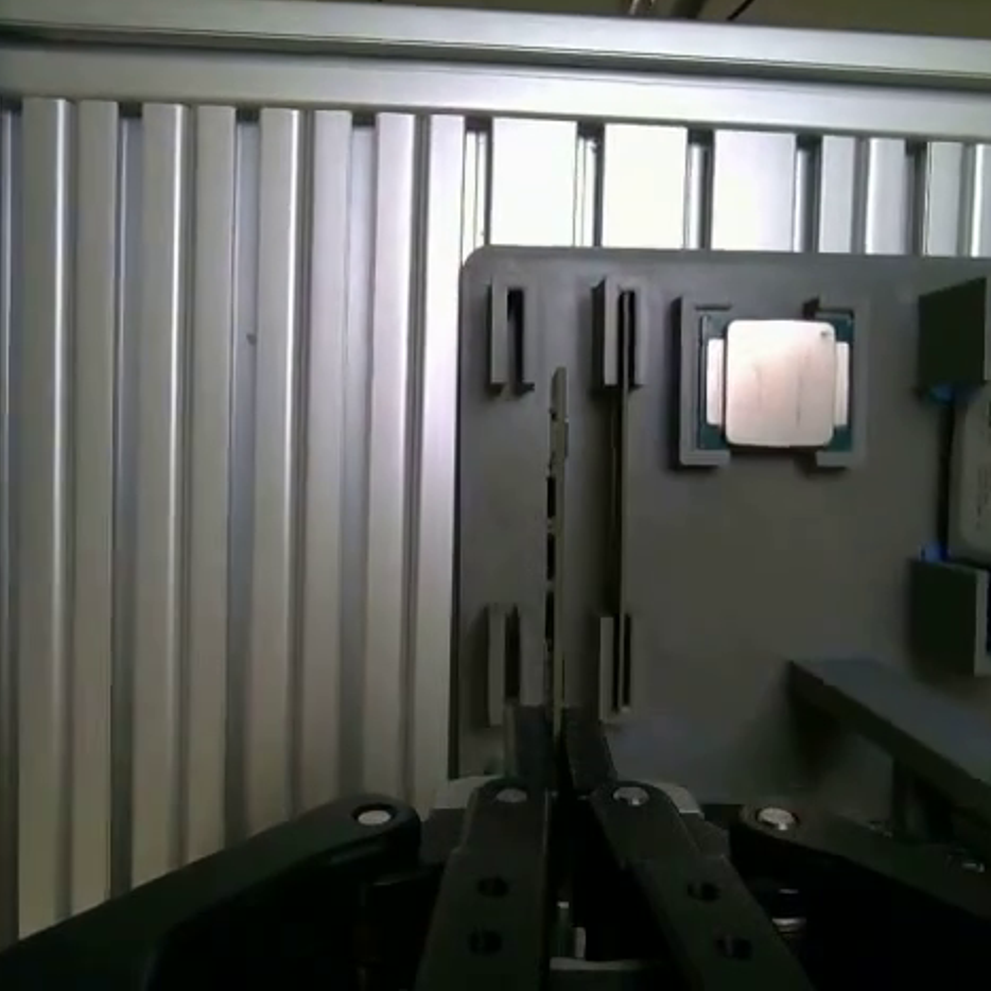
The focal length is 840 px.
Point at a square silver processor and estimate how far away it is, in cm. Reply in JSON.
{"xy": [773, 385], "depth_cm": 27.8}
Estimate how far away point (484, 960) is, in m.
0.072
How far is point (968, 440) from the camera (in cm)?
28.0
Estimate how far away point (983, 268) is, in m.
0.296
